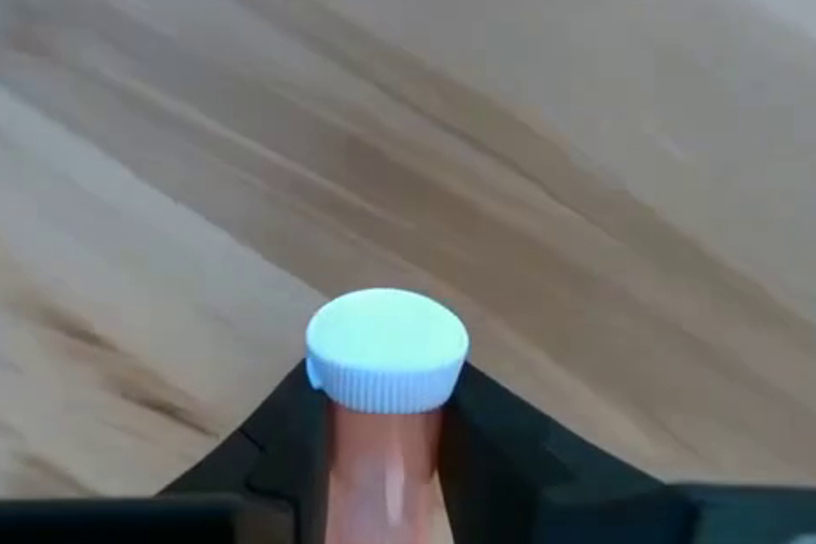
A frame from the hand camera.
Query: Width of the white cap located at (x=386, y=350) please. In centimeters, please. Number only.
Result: 2.5
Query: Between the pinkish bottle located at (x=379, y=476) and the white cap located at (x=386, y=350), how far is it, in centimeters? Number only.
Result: 2.1
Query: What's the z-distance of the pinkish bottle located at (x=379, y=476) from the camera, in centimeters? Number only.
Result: 9.2
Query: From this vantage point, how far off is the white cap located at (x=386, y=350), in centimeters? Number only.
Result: 8.9
